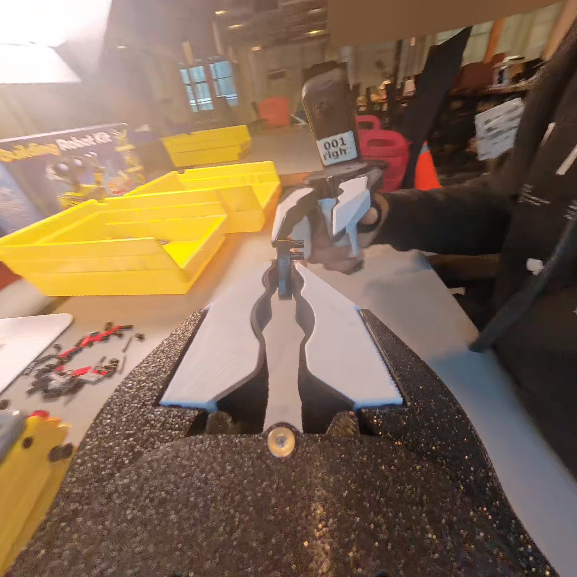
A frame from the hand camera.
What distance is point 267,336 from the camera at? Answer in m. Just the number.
0.287

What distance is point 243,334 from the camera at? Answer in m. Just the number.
0.085

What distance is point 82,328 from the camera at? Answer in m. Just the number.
0.340

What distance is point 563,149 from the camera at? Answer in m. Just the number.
0.182

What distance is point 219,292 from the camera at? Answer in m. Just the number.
0.368

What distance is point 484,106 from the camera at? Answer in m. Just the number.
2.885

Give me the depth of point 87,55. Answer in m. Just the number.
0.497

